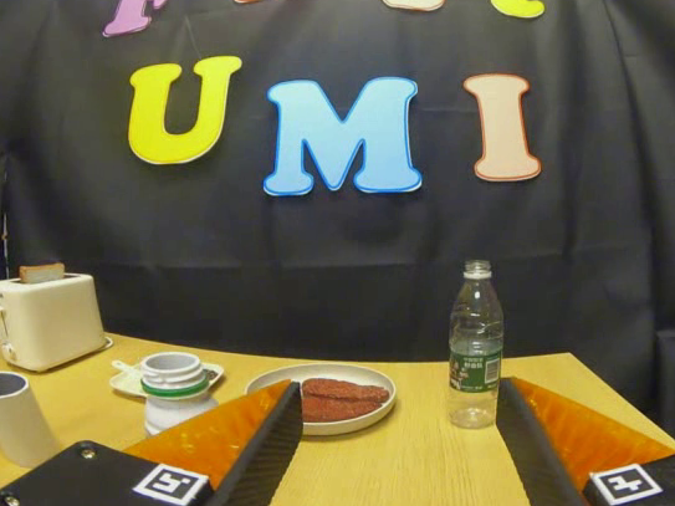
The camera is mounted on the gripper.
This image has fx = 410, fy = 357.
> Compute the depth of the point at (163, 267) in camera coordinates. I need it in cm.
about 95.9cm
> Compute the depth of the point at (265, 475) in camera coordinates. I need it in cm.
about 10.4cm
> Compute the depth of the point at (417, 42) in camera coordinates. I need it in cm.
about 88.5cm
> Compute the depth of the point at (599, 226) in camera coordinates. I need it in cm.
about 80.1cm
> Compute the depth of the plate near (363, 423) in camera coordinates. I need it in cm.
about 46.0cm
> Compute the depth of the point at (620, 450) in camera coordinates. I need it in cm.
about 7.8cm
